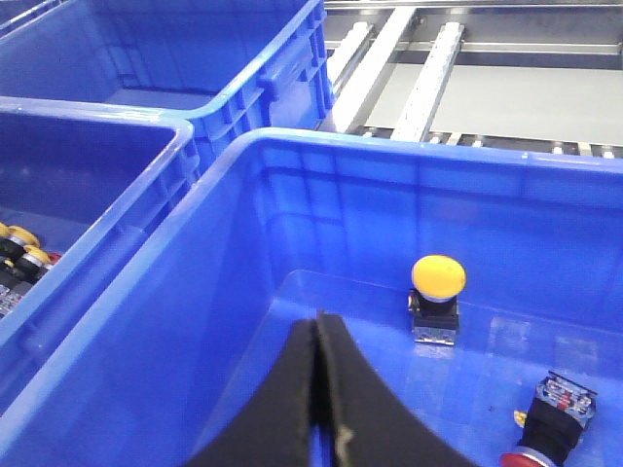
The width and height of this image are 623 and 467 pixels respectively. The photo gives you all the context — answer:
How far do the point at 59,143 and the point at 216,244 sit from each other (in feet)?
0.736

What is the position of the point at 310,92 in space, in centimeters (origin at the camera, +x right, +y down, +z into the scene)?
(-0.7, -16.1, 58.8)

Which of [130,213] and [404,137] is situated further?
[404,137]

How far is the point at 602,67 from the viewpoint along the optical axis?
773 millimetres

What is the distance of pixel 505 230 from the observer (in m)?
0.330

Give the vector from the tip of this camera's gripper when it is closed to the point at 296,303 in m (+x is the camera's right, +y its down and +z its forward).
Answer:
(-0.018, 0.039, 0.309)

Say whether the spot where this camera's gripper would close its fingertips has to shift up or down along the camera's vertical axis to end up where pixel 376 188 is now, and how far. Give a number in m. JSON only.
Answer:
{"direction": "up", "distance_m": 0.058}

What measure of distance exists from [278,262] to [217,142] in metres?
0.118

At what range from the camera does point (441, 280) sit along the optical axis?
334 millimetres

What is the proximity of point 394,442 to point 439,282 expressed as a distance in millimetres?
278

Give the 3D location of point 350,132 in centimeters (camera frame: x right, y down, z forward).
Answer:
(4.6, -11.8, 61.9)

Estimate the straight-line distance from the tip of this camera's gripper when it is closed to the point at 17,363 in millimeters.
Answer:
213

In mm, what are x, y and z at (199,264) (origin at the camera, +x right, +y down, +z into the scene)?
(-78, 27, 319)

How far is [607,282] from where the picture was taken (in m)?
0.328

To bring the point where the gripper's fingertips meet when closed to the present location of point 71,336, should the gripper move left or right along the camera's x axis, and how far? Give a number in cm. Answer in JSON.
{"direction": "left", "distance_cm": 12.5}

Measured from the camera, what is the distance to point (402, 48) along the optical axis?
0.841 m

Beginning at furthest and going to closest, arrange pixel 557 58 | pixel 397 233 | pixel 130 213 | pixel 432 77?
pixel 557 58 > pixel 432 77 > pixel 397 233 > pixel 130 213

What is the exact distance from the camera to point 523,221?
1.048 feet

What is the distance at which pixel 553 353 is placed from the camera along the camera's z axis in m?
0.357

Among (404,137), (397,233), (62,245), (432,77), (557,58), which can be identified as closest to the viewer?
(397,233)

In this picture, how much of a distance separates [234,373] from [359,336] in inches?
4.16

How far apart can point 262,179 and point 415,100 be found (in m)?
0.360

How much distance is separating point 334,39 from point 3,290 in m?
0.710

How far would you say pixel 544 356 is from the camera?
0.356 metres

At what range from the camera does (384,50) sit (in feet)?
2.469

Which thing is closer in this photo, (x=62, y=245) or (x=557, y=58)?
(x=62, y=245)

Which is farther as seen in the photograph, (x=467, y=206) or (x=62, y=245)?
(x=62, y=245)
